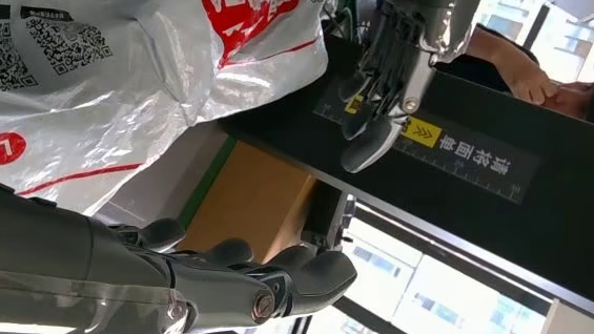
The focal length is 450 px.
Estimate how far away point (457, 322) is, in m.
2.591
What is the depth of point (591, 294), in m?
0.358
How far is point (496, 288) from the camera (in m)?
2.606
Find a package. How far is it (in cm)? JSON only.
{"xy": [109, 46], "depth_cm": 23.4}
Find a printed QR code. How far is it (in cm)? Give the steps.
Location: (69, 40)
Endpoints: (41, 48), (95, 28)
Apparent size = √((95 − 41)² + (48 − 28)²) = 58 px
True size ≈ 3.0 cm
Depth = focal length × true size ÷ apparent size = 450 × 3.0 ÷ 58 = 23.3 cm
